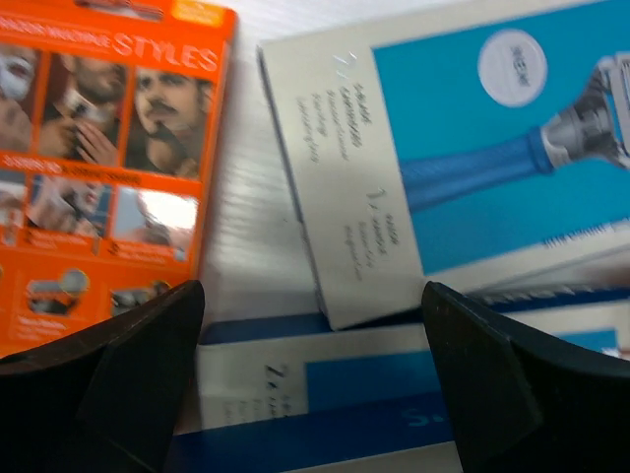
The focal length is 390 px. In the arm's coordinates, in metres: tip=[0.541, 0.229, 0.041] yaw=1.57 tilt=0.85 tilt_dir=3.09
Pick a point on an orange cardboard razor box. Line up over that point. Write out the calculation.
Orange cardboard razor box: at (110, 98)
Going straight down, the gripper lands at: (302, 274)
Gap right in the picture ≈ -0.075 m
Gap up in the picture ≈ 0.071 m
Picture right, in the arm's axes = (cos(yaw), sin(yaw)) = (cos(1.57), sin(1.57)) = (0.001, 1.000)
Picture up, in the arm's axes = (-sin(yaw), cos(yaw)) = (-1.000, 0.001)
Move = gap right × picture right + gap up × picture up = -0.075 × (0.001, 1.000) + 0.071 × (-1.000, 0.001) = (-0.071, -0.075) m
New position = tip + move = (0.541, 0.229) + (-0.071, -0.075) = (0.470, 0.154) m
Length of the move = √((-0.071)² + (-0.075)²) = 0.103 m
Lined up before moving (within 0.02 m)? 0.103 ≥ 0.02, so no
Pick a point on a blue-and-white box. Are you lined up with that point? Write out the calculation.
Blue-and-white box: at (454, 135)
Going straight down, the gripper lands at: (302, 274)
Gap right in the picture ≈ 0.057 m
Gap up in the picture ≈ 0.057 m
Picture right, in the arm's axes = (cos(yaw), sin(yaw)) = (cos(1.57), sin(1.57)) = (0.001, 1.000)
Picture up, in the arm's axes = (-sin(yaw), cos(yaw)) = (-1.000, 0.001)
Move = gap right × picture right + gap up × picture up = 0.057 × (0.001, 1.000) + 0.057 × (-1.000, 0.001) = (-0.057, 0.057) m
New position = tip + move = (0.541, 0.229) + (-0.057, 0.057) = (0.484, 0.286) m
Length of the move = √((-0.057)² + 0.057²) = 0.081 m
Lined up (within 0.02 m)? 0.081 ≥ 0.02, so no
